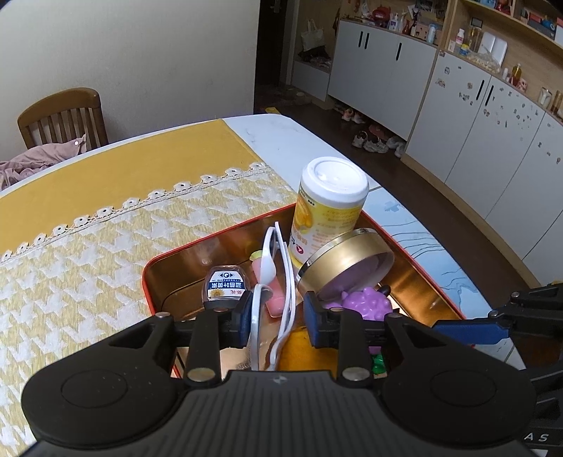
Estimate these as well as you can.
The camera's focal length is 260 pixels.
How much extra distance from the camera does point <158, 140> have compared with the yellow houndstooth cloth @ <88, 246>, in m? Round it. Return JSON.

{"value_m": 0.15}

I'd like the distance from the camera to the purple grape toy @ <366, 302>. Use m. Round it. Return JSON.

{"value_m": 0.17}

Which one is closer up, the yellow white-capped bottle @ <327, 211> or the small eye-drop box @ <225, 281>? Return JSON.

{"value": "yellow white-capped bottle"}

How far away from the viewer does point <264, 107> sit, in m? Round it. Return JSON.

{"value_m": 2.23}

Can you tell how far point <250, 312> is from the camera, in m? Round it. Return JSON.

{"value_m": 0.12}

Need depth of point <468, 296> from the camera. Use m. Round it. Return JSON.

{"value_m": 0.25}

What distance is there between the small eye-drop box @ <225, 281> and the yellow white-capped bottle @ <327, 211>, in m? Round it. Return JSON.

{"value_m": 0.10}

